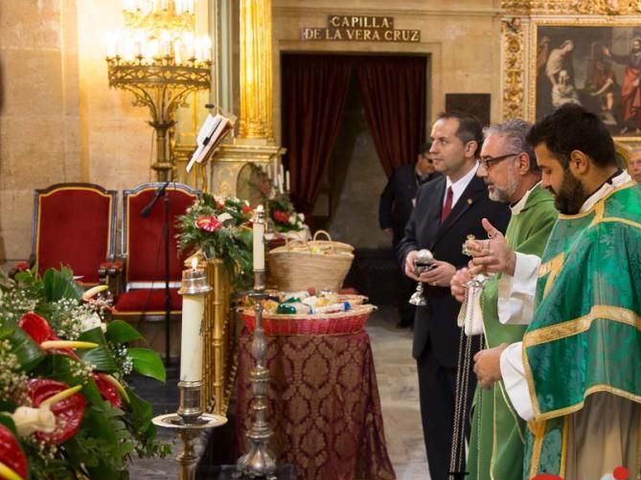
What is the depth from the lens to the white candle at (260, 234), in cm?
463.7
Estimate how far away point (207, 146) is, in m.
5.88
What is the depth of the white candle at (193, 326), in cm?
260.0
